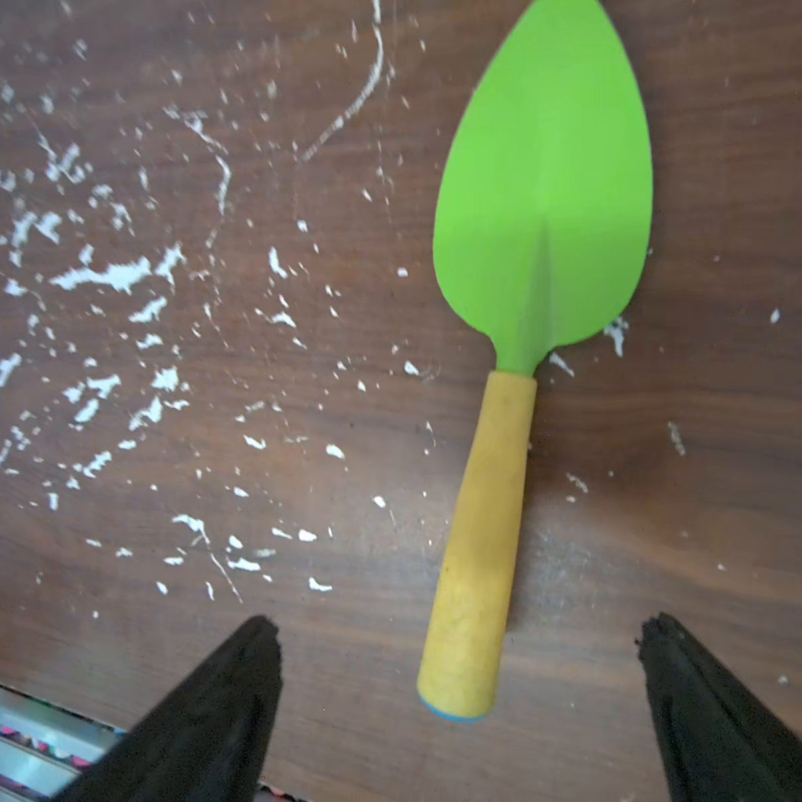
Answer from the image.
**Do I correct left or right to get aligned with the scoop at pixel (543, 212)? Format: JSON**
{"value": "right"}

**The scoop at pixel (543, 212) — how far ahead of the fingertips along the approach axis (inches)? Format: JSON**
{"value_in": 4.0}

